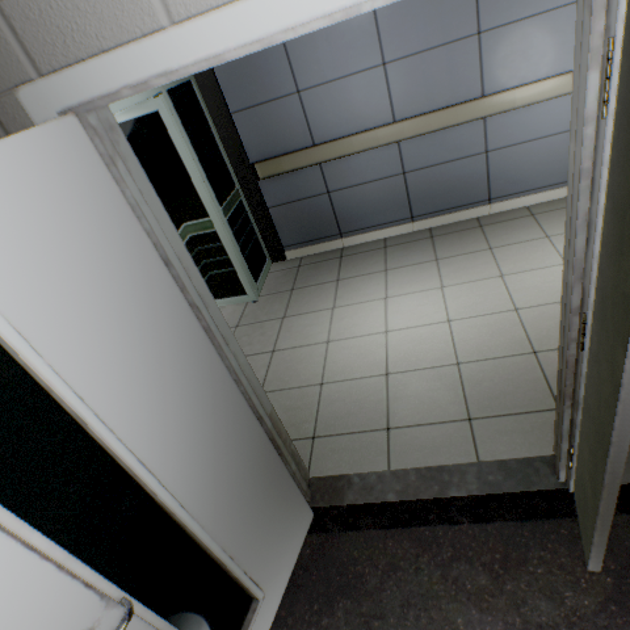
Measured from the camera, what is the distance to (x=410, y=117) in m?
4.09

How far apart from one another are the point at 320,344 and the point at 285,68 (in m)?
2.55

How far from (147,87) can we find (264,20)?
38 centimetres

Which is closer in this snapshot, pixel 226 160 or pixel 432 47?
pixel 432 47

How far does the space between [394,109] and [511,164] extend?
4.23 feet

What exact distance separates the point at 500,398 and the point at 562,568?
1.01m

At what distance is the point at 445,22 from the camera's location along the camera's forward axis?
3650mm

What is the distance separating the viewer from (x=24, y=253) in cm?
105

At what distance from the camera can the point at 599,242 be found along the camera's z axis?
1218 millimetres

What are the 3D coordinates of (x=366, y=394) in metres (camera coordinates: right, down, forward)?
(0.37, 0.57, 2.91)

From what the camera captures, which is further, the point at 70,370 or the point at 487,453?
the point at 487,453

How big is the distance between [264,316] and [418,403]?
1993 millimetres

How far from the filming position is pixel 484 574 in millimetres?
1773

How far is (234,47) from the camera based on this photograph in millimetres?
1069

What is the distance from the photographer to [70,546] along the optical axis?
1.13 metres

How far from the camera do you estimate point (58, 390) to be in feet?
3.58

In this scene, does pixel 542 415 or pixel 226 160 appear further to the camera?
pixel 226 160

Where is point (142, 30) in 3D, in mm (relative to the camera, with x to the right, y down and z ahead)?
(-416, -686, 1097)

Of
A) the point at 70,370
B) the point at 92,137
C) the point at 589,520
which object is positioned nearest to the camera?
the point at 70,370

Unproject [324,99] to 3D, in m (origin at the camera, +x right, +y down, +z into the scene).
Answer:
(0.11, -2.01, 4.10)

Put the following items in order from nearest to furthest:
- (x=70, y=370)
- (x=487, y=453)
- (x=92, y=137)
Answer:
(x=70, y=370) → (x=92, y=137) → (x=487, y=453)

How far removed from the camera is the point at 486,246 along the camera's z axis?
4.00 metres

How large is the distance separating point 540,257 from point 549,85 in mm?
1534
